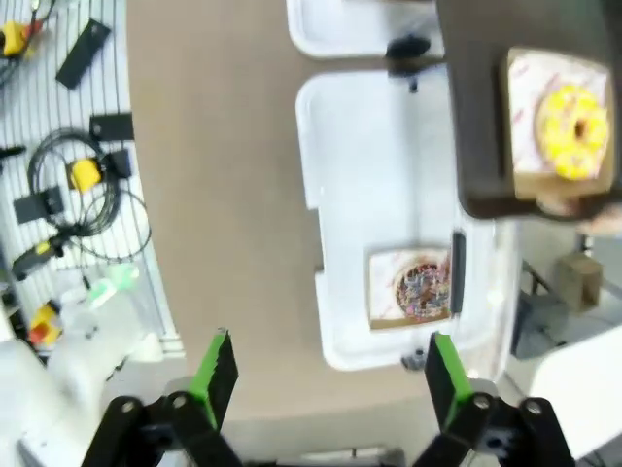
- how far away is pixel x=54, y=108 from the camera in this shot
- The distance from the camera to pixel x=54, y=108 is 555 mm.
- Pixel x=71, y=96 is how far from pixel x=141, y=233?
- Pixel x=141, y=233 and pixel x=71, y=96 are 326 mm apart.
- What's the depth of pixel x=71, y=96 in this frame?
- The range from the camera to pixel x=71, y=96 is 553 mm.
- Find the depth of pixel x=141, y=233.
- Along the camera's viewing axis, pixel x=141, y=233 is 646 mm out.
